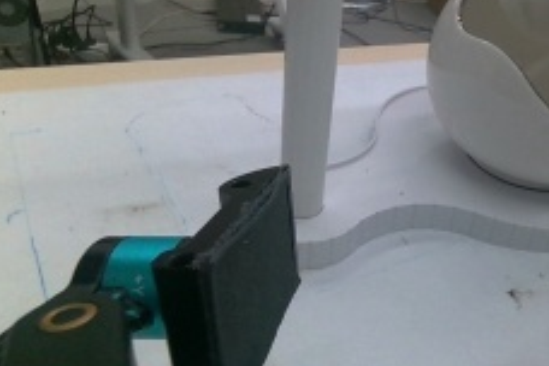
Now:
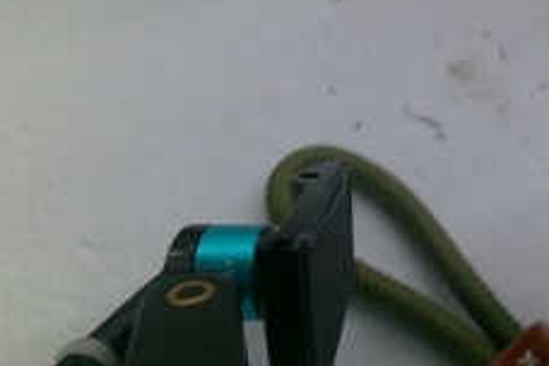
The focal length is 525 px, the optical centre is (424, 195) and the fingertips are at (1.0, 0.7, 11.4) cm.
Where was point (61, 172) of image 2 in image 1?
out of view
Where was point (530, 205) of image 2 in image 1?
out of view
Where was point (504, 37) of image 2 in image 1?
out of view
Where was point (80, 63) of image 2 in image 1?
[368, 350]
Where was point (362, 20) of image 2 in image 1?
[540, 322]
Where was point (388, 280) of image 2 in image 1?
out of view
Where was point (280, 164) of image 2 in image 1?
out of view
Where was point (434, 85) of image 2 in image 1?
out of view
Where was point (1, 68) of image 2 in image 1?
[321, 352]
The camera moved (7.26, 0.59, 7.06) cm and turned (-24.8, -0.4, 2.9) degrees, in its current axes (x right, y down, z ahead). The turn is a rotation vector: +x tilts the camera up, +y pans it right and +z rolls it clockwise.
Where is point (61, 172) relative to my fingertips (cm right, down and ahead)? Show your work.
Same point in image 1: out of view, so can't triangulate
Depth ≈ 12.2 cm
Right of the camera = (x − centre x) × depth / focal length = (61 − 424) × 12.2 / 525 = -8.4 cm
Down from the camera = (y − centre y) × depth / focal length = (172 − 195) × 12.2 / 525 = -0.5 cm
From the fingertips = (right, down, depth) − fingertips = (-8.4, -0.5, 12.2) − (1.0, 0.7, 11.4) = (-9.4, -1.2, 0.8) cm
Is that point where the fingertips would close? no
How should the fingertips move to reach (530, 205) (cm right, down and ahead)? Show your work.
Same point in image 1: out of view, so can't triangulate
Depth ≈ 13.9 cm
Right of the camera = (x − centre x) × depth / focal length = (530 − 424) × 13.9 / 525 = 2.8 cm
Down from the camera = (y − centre y) × depth / focal length = (205 − 195) × 13.9 / 525 = 0.3 cm
From the fingertips = (right, down, depth) − fingertips = (2.8, 0.3, 13.9) − (1.0, 0.7, 11.4) = (1.8, -0.4, 2.5) cm
Is that point where the fingertips would close? no
